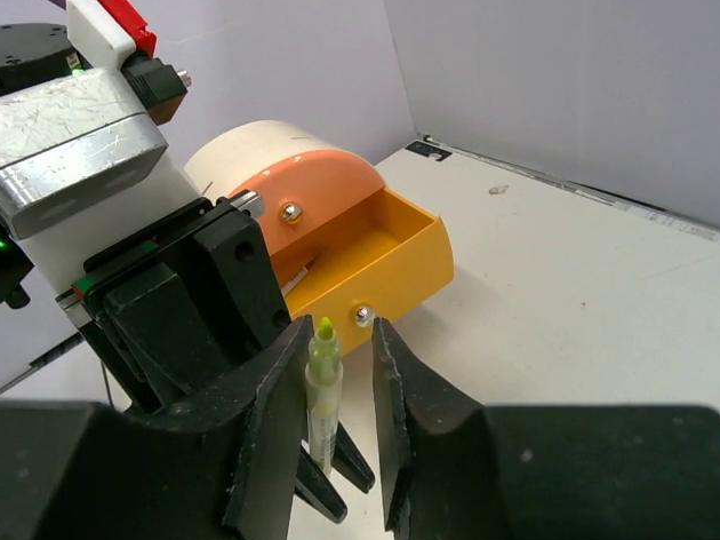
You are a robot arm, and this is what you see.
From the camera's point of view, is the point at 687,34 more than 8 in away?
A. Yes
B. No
A. Yes
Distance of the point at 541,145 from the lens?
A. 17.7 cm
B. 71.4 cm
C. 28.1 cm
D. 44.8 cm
B. 71.4 cm
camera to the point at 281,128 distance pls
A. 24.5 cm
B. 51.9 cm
B. 51.9 cm
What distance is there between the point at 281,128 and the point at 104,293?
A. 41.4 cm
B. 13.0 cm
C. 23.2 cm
A. 41.4 cm
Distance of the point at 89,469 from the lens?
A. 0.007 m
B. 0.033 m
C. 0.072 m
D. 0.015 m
B. 0.033 m
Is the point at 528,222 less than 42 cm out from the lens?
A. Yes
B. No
B. No
